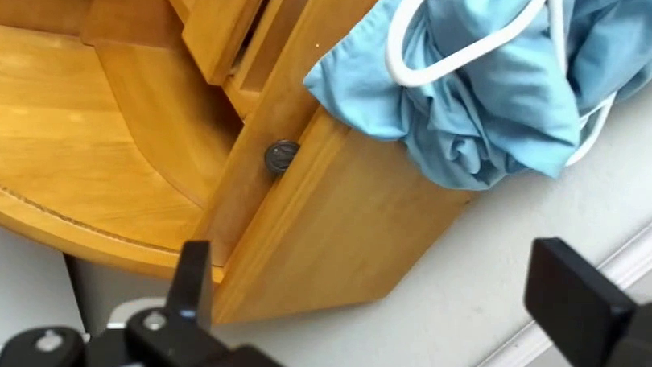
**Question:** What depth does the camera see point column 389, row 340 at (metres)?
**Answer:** 0.702

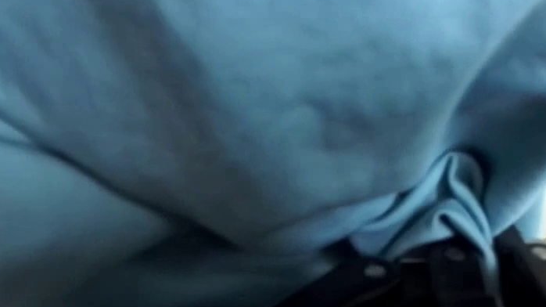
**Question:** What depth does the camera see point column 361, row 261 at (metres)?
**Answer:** 0.120

